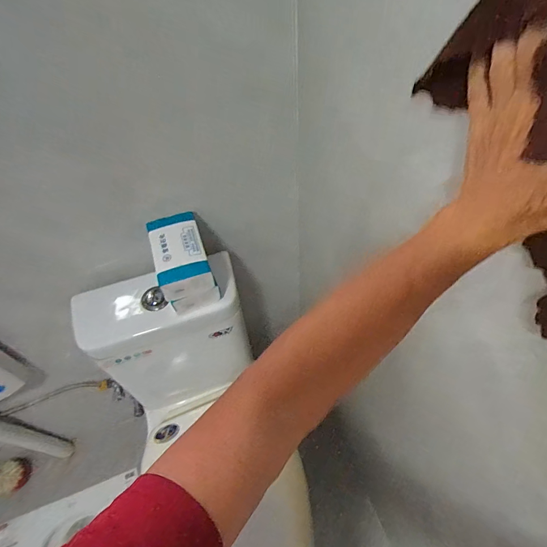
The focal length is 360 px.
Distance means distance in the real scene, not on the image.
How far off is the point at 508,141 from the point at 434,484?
1.17 metres

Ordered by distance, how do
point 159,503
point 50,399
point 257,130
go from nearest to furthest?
point 159,503
point 257,130
point 50,399

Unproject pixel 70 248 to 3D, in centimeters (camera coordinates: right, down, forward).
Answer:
(-40.6, -5.0, 71.8)

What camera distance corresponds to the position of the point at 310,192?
0.81 meters

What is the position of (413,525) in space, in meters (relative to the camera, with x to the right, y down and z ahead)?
(0.423, 0.765, 1.090)

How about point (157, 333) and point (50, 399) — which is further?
point (50, 399)

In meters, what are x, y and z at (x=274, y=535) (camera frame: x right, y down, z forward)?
(0.002, 0.557, 0.765)

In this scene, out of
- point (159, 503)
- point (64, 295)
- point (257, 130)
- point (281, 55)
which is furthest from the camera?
point (64, 295)

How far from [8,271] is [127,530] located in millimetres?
627

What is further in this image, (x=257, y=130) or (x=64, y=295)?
(x=64, y=295)

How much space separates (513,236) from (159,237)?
56.9 cm

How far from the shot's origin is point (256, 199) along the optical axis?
0.78 metres

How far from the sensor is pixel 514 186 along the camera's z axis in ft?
0.75

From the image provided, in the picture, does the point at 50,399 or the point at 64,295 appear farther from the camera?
the point at 50,399

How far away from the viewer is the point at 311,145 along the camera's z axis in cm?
73.8

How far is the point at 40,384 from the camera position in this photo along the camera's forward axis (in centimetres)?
95.2

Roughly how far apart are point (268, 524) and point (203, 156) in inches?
30.30

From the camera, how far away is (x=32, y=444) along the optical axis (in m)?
1.16

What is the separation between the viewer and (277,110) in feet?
2.20

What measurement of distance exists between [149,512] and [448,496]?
1.20 m

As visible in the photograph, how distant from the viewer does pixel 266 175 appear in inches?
29.75

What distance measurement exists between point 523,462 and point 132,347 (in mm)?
1100

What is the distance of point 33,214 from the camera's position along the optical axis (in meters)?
0.56
